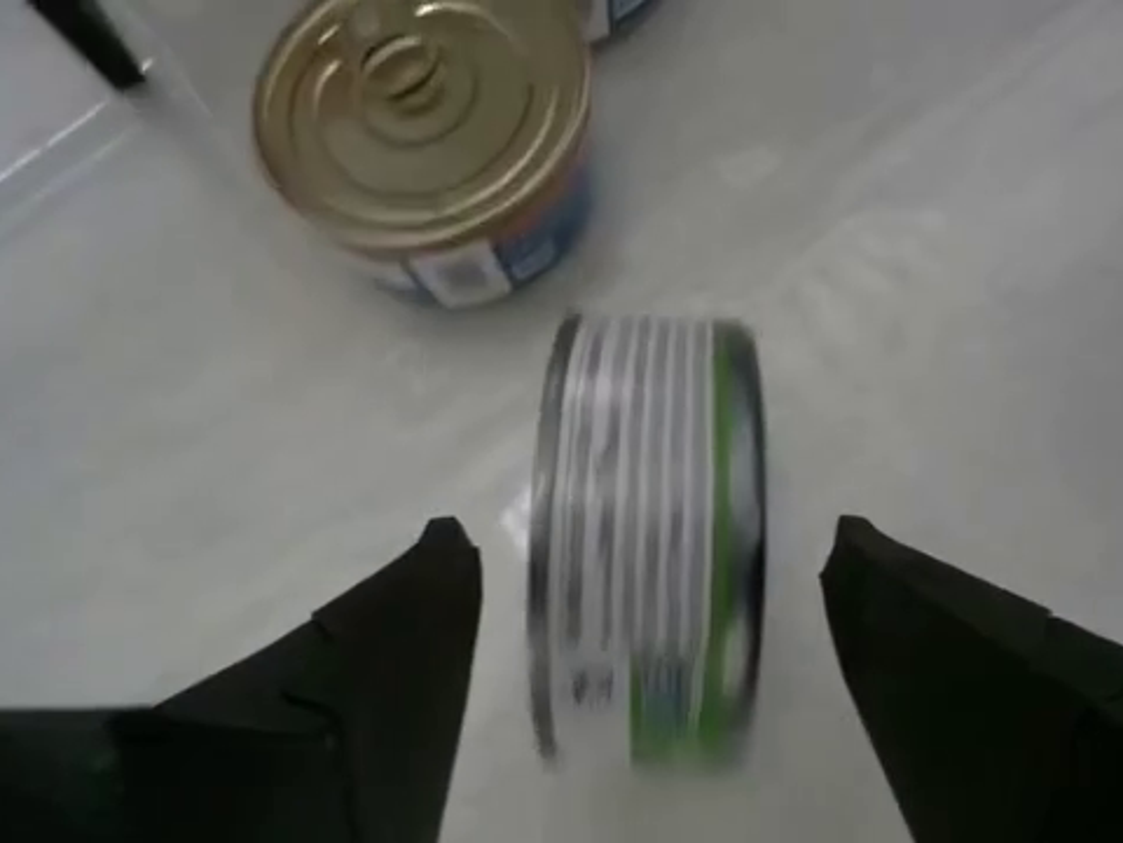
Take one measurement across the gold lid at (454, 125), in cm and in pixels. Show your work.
Physical size ~ 8.2 cm
Edge pixels: (256, 125), (583, 125)
Size in the image = 583 - 256 = 327 px
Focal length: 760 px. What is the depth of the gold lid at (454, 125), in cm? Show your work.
Distance from the camera = focal length * physical size / size in the image = 760 * 8.2 / 327 = 19.1 cm
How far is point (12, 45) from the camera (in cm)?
26.4
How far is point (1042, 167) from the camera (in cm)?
20.7
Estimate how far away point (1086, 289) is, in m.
0.20
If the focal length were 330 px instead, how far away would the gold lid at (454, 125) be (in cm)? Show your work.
Distance from the camera = focal length * physical size / size in the image = 330 * 8.2 / 327 = 8.3 cm
